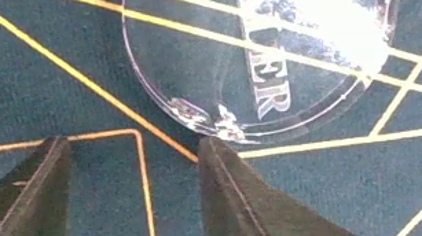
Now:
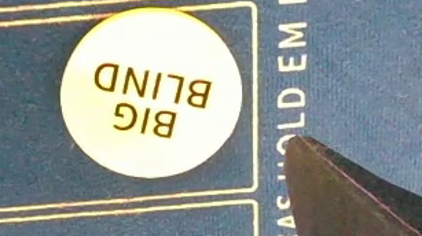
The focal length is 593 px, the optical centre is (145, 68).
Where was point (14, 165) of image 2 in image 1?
out of view
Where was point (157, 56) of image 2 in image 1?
out of view
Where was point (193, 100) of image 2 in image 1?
out of view
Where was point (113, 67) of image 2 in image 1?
out of view
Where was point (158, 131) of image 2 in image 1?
out of view
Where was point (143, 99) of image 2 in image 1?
out of view
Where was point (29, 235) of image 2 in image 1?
out of view
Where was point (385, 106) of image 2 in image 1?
out of view
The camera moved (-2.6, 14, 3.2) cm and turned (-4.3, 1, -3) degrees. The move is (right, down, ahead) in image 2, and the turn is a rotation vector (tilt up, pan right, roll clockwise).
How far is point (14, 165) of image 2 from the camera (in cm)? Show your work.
Same point in image 1: out of view, so can't triangulate
Estimated depth ~ 17.8 cm
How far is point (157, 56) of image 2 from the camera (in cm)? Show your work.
Same point in image 1: out of view, so can't triangulate
Estimated depth ~ 16.1 cm
